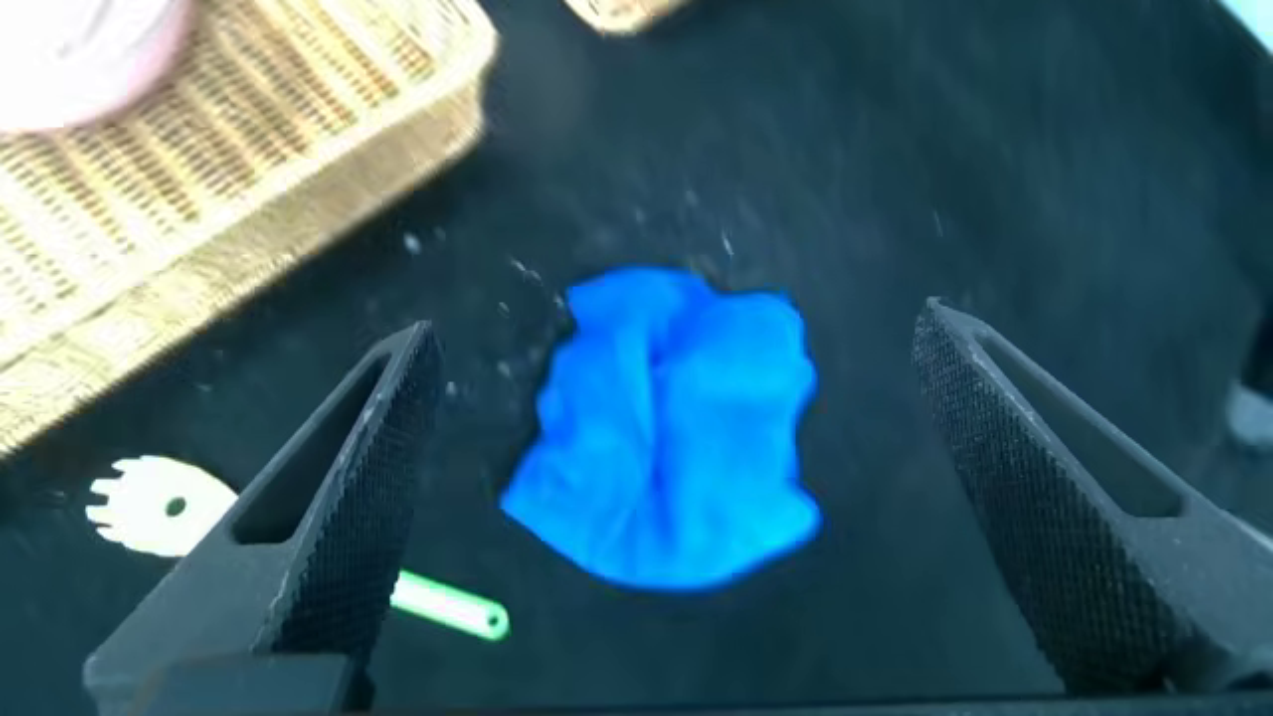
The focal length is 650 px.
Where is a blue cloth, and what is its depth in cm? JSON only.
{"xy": [667, 430], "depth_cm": 29.4}
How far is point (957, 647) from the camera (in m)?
0.352
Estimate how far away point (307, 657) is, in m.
0.062
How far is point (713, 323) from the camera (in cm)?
31.3
